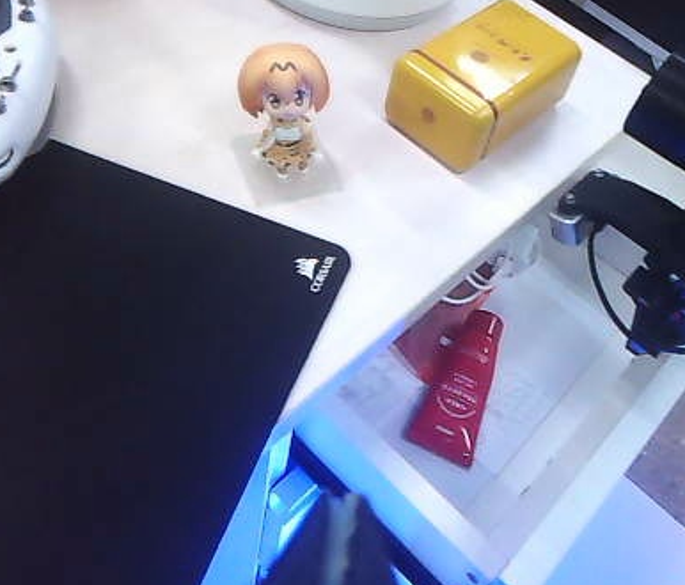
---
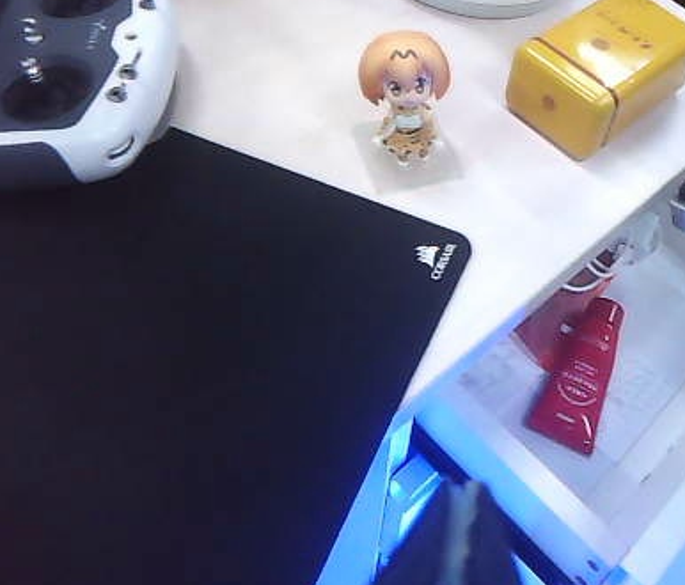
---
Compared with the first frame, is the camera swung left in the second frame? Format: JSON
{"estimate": "yes"}
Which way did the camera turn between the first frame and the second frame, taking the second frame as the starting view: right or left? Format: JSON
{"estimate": "right"}
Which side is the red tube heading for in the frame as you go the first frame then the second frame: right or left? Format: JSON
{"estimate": "right"}
